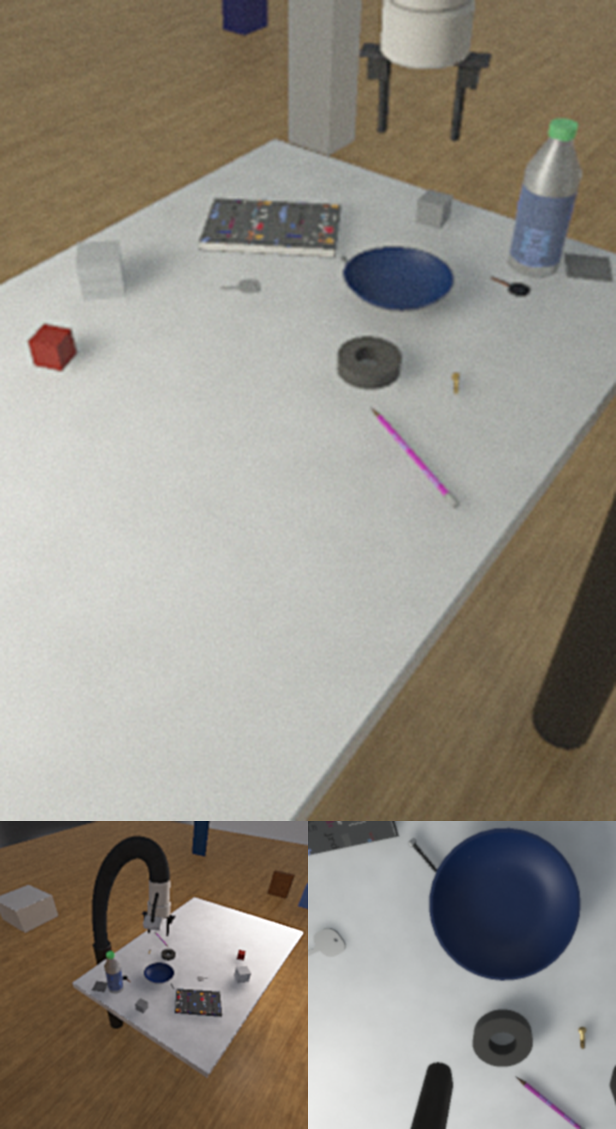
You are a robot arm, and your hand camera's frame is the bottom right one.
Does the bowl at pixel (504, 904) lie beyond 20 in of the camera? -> No
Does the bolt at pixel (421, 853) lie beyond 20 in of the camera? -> No
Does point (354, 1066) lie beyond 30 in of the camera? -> No
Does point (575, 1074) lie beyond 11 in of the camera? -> Yes
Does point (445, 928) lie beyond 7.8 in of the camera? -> Yes
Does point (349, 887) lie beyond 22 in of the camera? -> No
